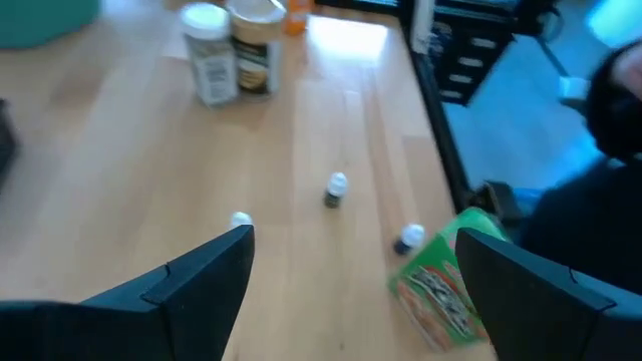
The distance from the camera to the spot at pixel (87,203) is 0.31 metres.
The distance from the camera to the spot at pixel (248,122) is 0.40 metres.
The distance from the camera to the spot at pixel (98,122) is 0.36 metres.
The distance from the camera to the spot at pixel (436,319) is 0.26 metres.
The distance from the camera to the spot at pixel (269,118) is 0.41 metres.
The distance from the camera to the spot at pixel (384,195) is 0.37 metres.
